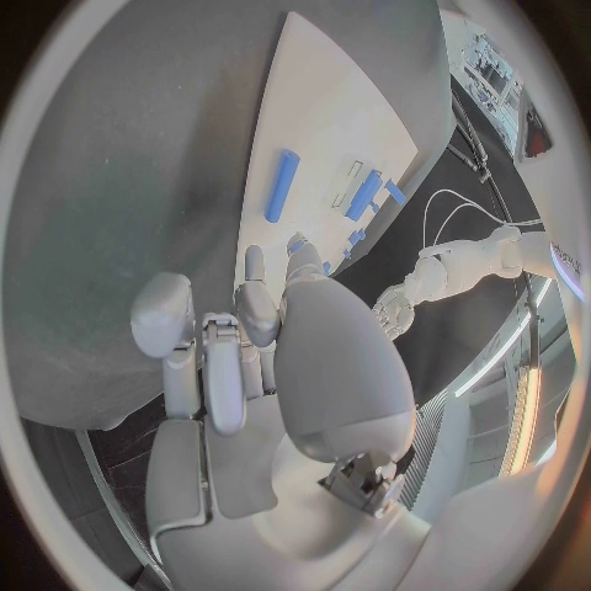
Point [371, 191] is at a depth of 7.2 in.
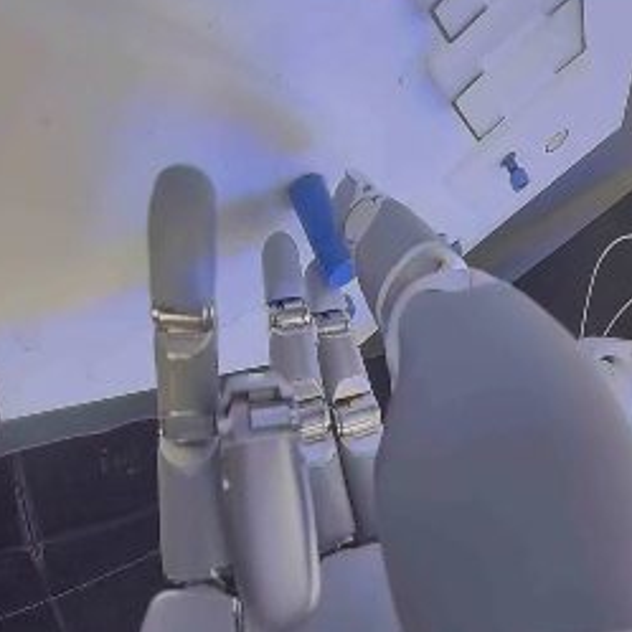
Point [552, 54] is at a depth of 4.4 in.
